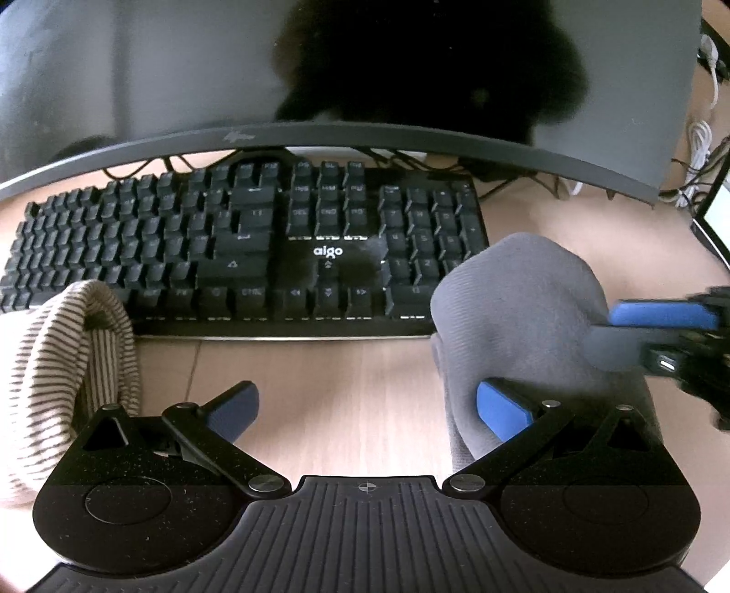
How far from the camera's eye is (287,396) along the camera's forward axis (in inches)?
7.24

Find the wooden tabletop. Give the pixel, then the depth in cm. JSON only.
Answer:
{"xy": [347, 402], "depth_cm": 18.5}

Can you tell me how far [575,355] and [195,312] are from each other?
20.1 cm

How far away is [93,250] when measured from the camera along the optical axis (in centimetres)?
18.8

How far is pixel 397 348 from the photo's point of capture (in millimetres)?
210

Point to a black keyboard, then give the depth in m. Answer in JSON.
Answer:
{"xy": [256, 247], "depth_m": 0.200}

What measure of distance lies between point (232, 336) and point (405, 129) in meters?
0.166

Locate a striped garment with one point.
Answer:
[55, 365]

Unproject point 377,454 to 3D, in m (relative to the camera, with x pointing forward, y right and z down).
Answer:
(0.168, 0.006, 0.080)

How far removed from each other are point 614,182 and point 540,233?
0.101 metres

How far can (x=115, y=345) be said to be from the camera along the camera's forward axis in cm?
16.0

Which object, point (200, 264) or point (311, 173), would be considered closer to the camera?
point (200, 264)

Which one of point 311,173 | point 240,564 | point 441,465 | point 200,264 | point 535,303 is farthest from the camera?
point 311,173

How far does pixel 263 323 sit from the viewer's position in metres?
0.193

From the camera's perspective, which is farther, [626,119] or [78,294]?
[626,119]

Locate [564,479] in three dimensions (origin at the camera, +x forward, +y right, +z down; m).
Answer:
(0.054, 0.040, 0.036)

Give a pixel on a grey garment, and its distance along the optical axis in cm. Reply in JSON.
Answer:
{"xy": [516, 301], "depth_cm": 14.8}

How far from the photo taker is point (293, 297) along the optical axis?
0.191 metres

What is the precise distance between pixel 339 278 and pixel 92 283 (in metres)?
0.146

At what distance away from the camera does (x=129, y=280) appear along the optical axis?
181 millimetres

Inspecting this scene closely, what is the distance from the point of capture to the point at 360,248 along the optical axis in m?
0.217
